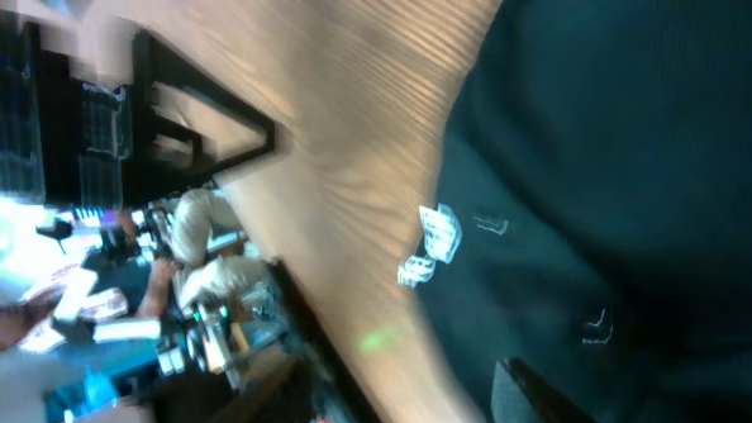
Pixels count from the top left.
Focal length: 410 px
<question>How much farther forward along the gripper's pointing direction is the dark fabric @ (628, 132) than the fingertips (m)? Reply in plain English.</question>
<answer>Estimated 0.053 meters.</answer>
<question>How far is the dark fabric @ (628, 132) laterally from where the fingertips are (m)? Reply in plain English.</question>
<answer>Roughly 0.069 meters to the right for the dark fabric @ (628, 132).</answer>
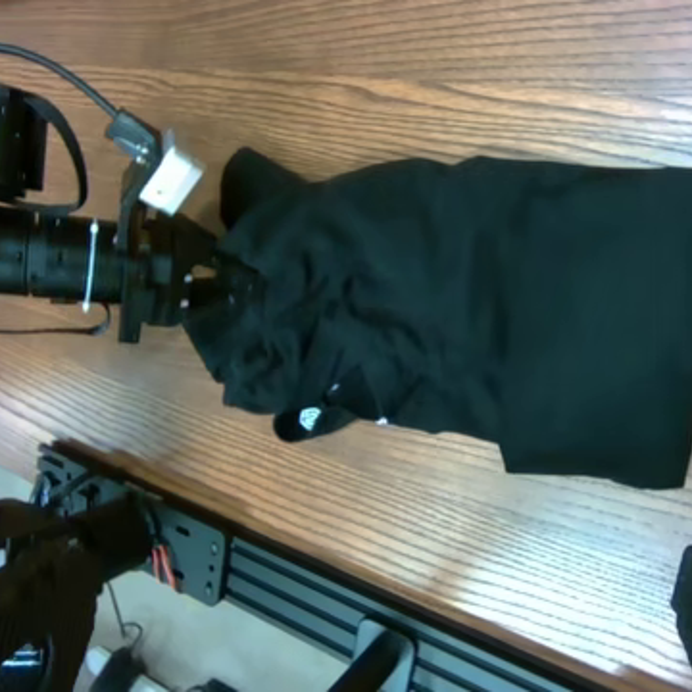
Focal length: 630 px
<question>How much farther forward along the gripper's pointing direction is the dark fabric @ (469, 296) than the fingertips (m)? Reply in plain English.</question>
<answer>Estimated 0.309 meters.</answer>
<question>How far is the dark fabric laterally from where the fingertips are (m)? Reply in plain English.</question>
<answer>Roughly 0.053 meters to the right for the dark fabric.</answer>
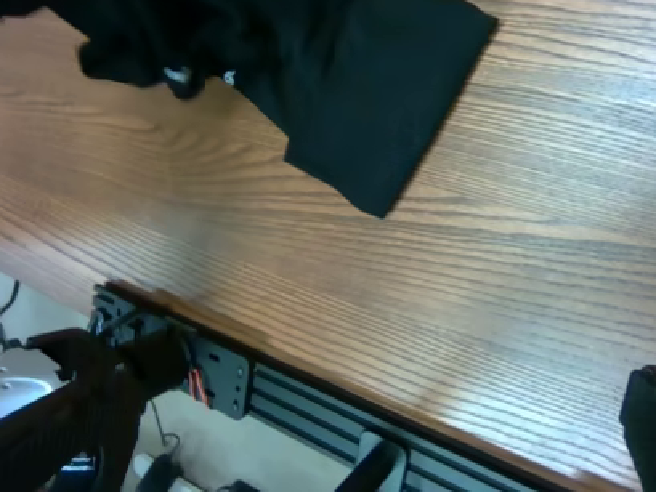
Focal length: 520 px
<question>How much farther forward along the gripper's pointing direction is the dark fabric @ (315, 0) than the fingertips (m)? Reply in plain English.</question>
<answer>Estimated 0.391 meters.</answer>
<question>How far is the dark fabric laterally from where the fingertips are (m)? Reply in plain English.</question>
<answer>Roughly 0.057 meters to the left for the dark fabric.</answer>
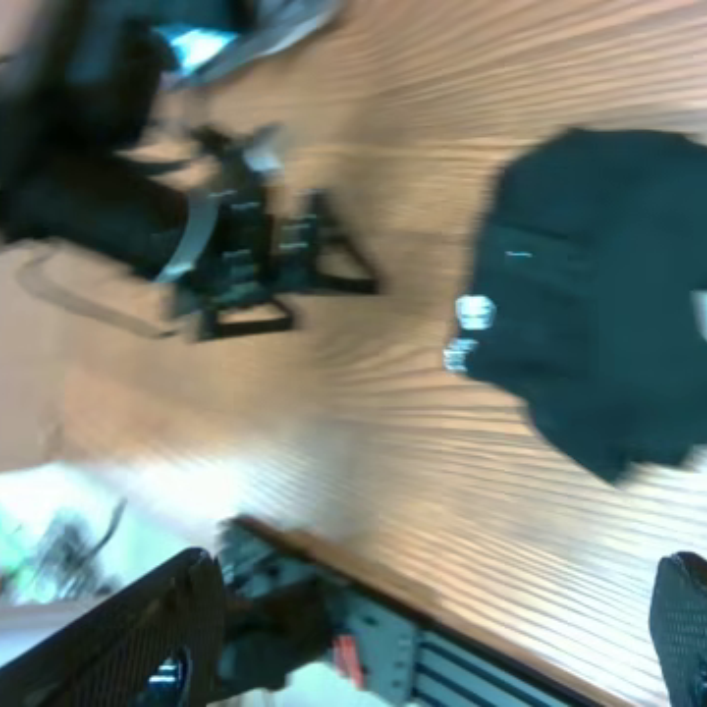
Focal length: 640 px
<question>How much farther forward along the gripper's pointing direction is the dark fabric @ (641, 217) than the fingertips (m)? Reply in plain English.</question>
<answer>Estimated 0.283 meters.</answer>
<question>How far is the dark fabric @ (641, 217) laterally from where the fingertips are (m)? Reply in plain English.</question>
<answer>Roughly 0.112 meters to the right for the dark fabric @ (641, 217).</answer>
